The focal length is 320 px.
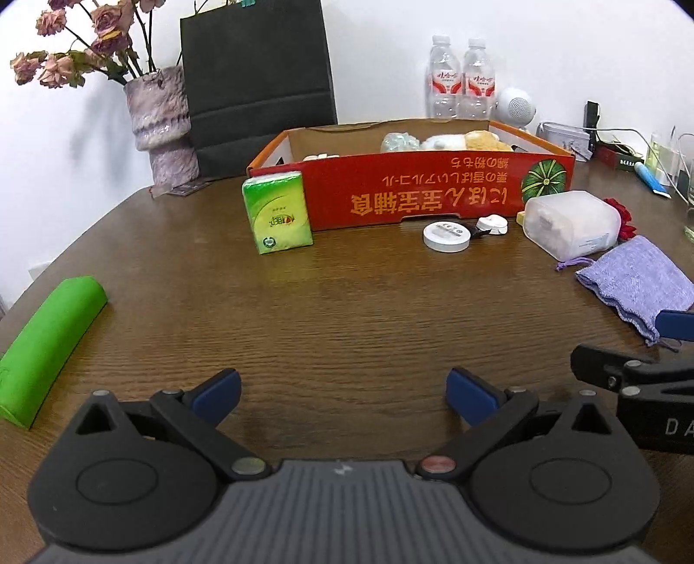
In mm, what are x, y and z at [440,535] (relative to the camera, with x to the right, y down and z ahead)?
(15, 39, 40)

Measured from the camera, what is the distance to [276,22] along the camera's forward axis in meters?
0.364

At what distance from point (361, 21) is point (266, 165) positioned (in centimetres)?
39.6

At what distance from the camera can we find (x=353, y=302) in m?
0.212

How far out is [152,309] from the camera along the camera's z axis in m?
0.229

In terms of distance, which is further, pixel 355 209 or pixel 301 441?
pixel 355 209

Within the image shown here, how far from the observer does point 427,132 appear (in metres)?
0.427

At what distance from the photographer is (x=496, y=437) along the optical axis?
6.7cm

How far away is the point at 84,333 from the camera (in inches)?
8.33

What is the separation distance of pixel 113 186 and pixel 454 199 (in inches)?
30.81

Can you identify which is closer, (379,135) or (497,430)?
(497,430)

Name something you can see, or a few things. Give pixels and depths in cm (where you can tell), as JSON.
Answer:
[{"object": "green tissue pack", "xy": [277, 216], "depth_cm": 25.4}, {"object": "brown wooden table", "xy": [347, 313], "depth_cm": 20.4}, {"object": "green cylinder", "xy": [44, 347]}]

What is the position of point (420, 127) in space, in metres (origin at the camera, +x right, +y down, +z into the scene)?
(0.107, -0.242, 0.424)

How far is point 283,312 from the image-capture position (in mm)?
210

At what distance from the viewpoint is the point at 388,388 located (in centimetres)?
15.6

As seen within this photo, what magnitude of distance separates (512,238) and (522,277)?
6.0 centimetres

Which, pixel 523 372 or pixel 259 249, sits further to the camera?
pixel 259 249

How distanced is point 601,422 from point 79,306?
334 millimetres
